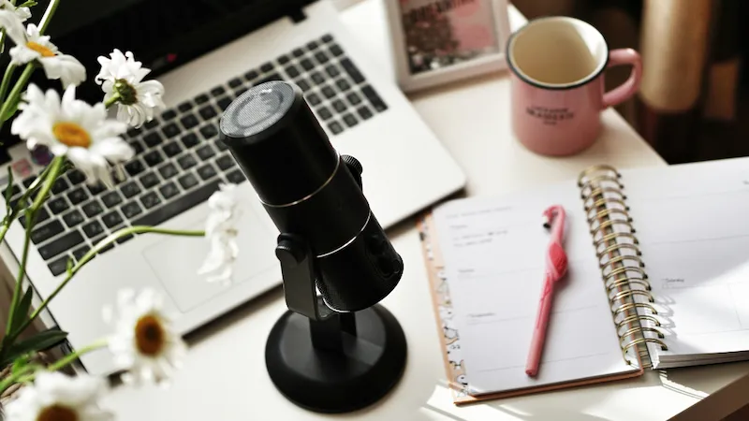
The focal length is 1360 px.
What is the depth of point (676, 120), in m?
1.454
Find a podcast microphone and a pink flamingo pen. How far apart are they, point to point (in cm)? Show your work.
Podcast microphone: at (320, 255), depth ~ 95.9 cm
Pink flamingo pen: at (550, 282), depth ~ 108.0 cm
Gap in the image plane ~ 17.9 cm
Depth gap = 108.0 - 95.9 = 12.1 cm
Distance = sqrt(gap in the image plane**2 + depth gap**2) = sqrt(17.9**2 + 12.1**2) = 21.6 cm
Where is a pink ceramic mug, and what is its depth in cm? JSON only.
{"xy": [564, 83], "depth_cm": 120.3}
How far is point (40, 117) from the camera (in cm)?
81.3
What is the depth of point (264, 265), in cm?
112.0
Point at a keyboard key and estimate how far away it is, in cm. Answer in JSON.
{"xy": [178, 205], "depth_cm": 115.4}
